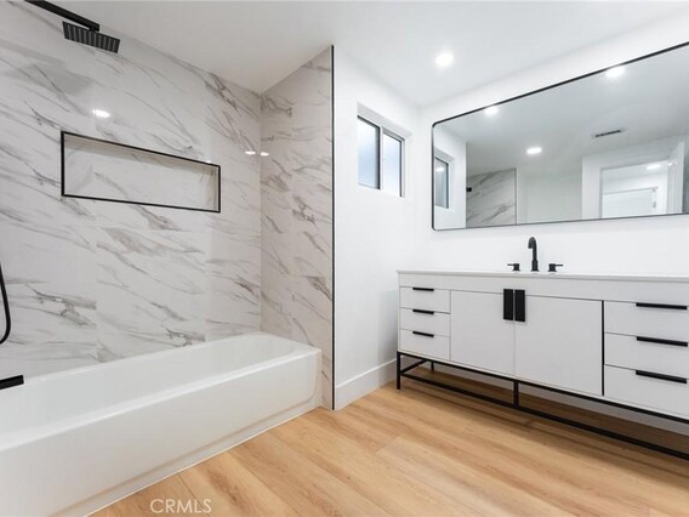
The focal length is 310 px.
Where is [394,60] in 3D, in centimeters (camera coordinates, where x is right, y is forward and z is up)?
(37, 227, 145)

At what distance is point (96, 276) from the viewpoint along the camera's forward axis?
1933 mm

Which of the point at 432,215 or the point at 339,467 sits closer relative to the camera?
the point at 339,467

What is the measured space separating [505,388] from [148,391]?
8.52ft

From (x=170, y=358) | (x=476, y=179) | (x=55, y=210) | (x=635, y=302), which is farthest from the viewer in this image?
(x=476, y=179)

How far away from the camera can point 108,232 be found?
198 centimetres

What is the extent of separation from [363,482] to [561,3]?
9.00 feet

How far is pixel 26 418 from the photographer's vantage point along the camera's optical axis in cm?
158

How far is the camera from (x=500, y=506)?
1.28m

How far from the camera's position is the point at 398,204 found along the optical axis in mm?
2761

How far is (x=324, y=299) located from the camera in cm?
220

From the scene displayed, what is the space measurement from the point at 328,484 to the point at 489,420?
1150mm

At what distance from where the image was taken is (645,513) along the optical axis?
4.05 ft

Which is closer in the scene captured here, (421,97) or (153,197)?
(153,197)

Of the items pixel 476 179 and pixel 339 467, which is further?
pixel 476 179

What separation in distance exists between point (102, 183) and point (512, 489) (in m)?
2.81

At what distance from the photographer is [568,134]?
85.2 inches

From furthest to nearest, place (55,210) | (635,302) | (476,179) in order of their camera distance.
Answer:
(476,179) → (55,210) → (635,302)

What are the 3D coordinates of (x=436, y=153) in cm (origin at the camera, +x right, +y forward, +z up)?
(84, 283, 96)

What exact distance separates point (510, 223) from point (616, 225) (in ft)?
2.06

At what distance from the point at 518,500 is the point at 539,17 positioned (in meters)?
2.56

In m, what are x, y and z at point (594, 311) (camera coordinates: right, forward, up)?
(1.32, 1.62, -0.28)

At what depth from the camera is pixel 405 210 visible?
2847 mm
